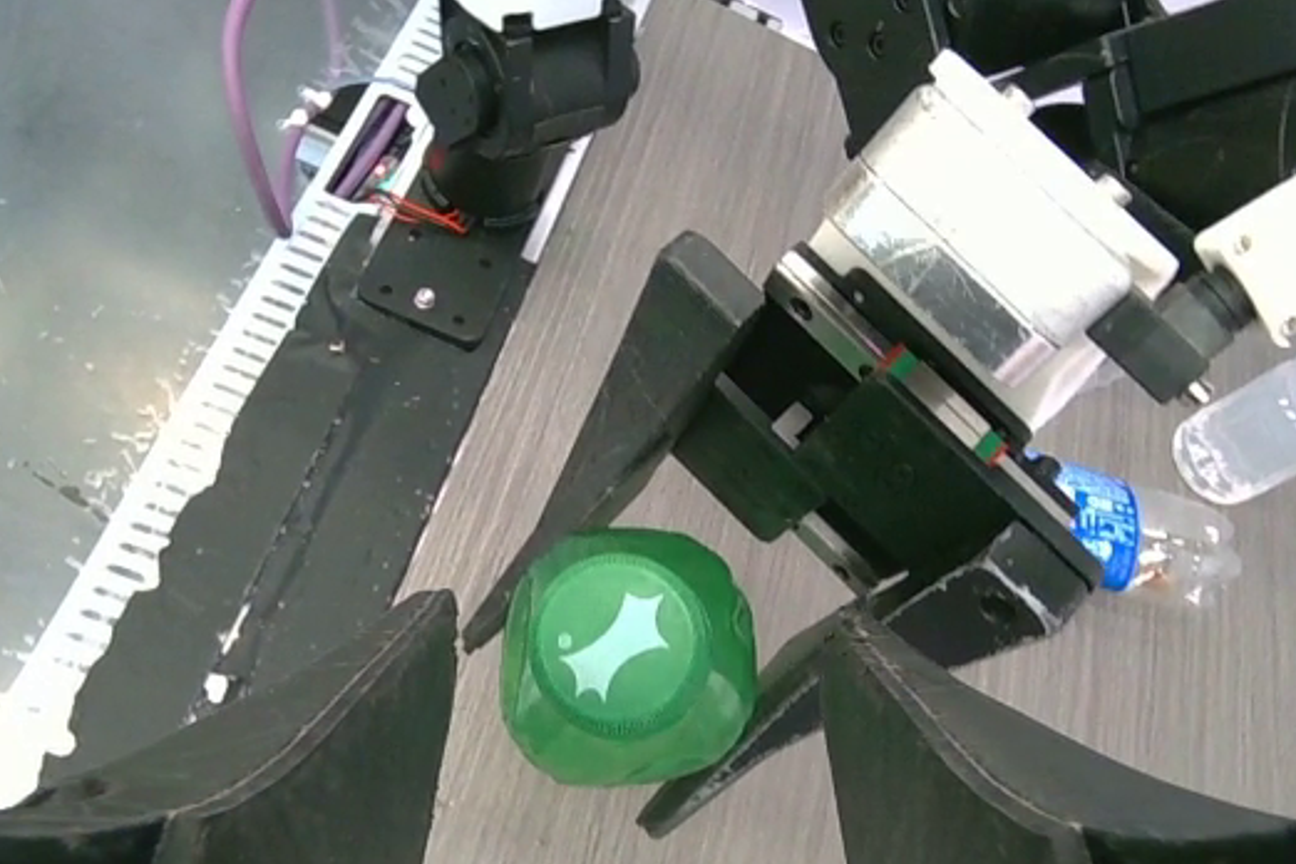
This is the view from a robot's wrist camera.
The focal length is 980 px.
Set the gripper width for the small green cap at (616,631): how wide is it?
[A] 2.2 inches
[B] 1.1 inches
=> [B]
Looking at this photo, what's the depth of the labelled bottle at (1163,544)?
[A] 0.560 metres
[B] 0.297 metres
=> [A]
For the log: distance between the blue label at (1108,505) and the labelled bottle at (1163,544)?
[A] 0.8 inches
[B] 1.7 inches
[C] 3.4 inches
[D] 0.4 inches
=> [B]
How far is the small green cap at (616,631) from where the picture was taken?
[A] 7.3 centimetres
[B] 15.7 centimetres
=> [B]
